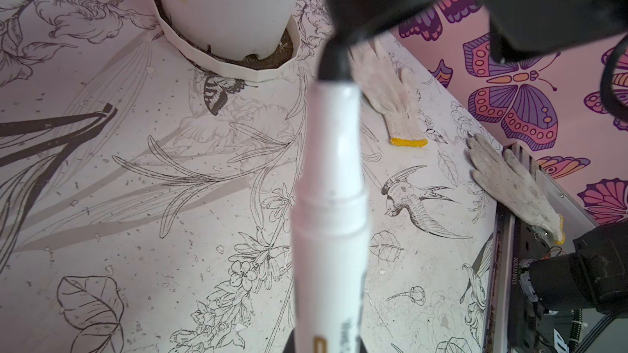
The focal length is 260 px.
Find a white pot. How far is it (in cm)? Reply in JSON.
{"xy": [228, 6], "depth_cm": 24.1}
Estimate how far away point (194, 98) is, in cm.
25.7
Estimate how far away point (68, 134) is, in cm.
19.8
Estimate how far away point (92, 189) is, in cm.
19.1
